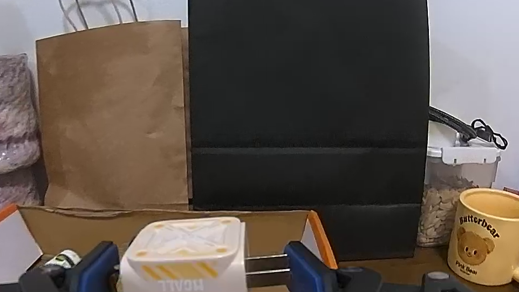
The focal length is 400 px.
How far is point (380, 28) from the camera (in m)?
0.361
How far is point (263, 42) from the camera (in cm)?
38.6
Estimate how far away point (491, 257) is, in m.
0.315
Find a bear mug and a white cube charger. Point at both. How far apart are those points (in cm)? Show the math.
Bear mug: pixel (496, 223), depth: about 31.0 cm
White cube charger: pixel (181, 270), depth: about 11.6 cm
Gap across the image: about 29.5 cm
Depth gap = 31.0 - 11.6 = 19.4 cm
Straight-line distance = sqrt(gap across the image^2 + depth gap^2) = sqrt(29.5^2 + 19.4^2) = 35.3 cm
